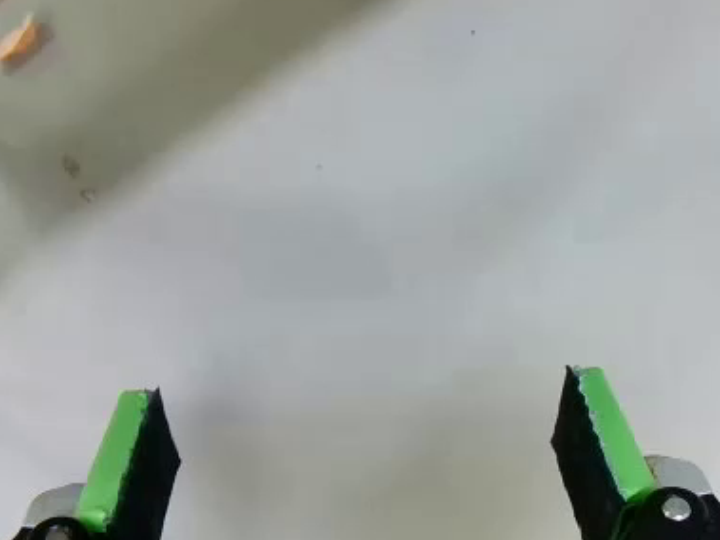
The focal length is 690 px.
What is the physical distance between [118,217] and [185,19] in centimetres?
7.9

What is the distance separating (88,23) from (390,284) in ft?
0.518

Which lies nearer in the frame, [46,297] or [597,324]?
[597,324]

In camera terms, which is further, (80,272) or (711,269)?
(80,272)

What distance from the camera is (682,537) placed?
0.088 metres

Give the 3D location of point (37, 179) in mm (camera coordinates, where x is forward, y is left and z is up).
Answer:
(252, 128, 34)

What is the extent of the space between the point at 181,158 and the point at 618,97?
16.0 cm

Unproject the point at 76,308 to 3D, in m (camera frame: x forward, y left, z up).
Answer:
(0.251, 0.109, -0.016)

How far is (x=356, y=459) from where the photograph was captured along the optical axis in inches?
9.42

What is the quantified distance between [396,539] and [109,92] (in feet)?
0.653

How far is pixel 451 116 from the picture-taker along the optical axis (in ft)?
0.769

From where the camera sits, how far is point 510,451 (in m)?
0.233

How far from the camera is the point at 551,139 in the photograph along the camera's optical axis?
0.231m

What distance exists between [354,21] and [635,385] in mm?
164

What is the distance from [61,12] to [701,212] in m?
0.260

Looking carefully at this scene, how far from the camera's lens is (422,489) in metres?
0.237

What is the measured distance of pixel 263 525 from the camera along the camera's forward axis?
24.4cm

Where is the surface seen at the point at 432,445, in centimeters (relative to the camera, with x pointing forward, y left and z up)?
(23.6, -2.5, -6.2)

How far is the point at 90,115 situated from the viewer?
24.9 centimetres

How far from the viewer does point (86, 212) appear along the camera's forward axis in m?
0.250
